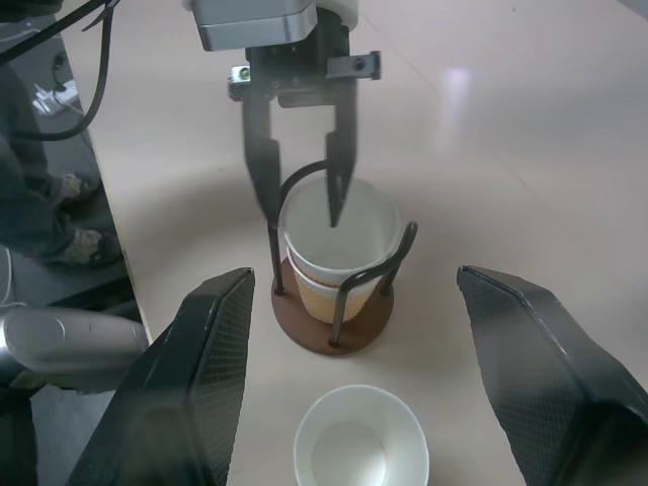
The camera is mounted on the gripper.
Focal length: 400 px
As far as I can tell, the holder located at (337, 329) is 28.4 cm from the camera.
As far as I can tell, the single cup located at (360, 446) is 27.8 cm from the camera.
As far as I can tell, pixel (544, 337) is 6.7 cm from the camera.
As far as I can tell, pixel (28, 328) is 38.4 cm from the camera.
As far as I can tell, pixel (353, 398) is 24.6 cm from the camera.
As far as I can tell, pixel (591, 359) is 6.2 cm from the camera.
